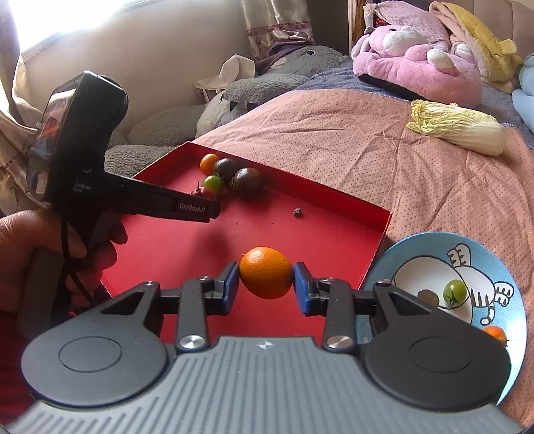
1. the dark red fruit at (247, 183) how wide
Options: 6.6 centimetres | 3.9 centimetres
3.9 centimetres
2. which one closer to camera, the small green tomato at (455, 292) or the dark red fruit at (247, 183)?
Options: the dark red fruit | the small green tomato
the small green tomato
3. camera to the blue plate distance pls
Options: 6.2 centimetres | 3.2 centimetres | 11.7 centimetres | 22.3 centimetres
22.3 centimetres
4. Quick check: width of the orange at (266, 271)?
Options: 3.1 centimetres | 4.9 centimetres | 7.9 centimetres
3.1 centimetres
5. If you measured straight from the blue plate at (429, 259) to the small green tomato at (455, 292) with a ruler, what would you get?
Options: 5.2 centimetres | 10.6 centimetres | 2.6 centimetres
5.2 centimetres
